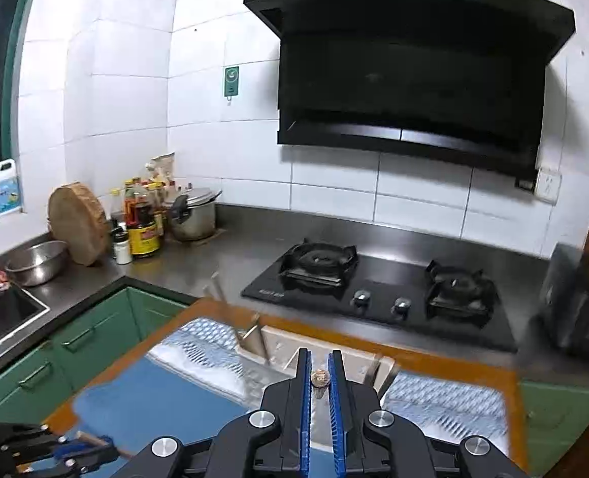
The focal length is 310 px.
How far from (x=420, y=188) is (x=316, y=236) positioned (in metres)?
0.429

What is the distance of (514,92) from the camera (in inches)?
28.17

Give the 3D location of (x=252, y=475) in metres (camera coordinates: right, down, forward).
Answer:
(-0.011, 0.052, 0.055)

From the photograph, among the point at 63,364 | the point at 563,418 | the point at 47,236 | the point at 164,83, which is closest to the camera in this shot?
the point at 563,418

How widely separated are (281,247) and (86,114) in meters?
0.961

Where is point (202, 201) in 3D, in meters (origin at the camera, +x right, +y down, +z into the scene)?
(-0.357, -0.153, 1.185)

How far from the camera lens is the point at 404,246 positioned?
1.077 meters

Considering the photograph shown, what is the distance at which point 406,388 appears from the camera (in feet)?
1.544

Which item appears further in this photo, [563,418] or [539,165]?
[539,165]

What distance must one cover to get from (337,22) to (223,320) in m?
0.910

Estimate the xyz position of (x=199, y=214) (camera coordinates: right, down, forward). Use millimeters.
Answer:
(-371, -100, 1192)

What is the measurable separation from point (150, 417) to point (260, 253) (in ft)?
2.478

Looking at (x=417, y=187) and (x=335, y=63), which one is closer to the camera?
(x=335, y=63)

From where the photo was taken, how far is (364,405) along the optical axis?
8.2 cm

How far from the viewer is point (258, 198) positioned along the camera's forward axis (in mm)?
1280

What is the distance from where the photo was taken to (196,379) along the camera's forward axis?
1.628 feet

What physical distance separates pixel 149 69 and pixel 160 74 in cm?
6.9

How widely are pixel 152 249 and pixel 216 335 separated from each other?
61.4 cm

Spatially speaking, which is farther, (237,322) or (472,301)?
(472,301)

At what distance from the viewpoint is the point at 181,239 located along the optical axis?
3.982 feet

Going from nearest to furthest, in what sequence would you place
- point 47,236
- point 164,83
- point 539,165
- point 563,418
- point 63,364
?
point 563,418, point 63,364, point 539,165, point 47,236, point 164,83

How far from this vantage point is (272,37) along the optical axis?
104.4 centimetres

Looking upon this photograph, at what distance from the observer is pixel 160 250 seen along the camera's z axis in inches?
44.95
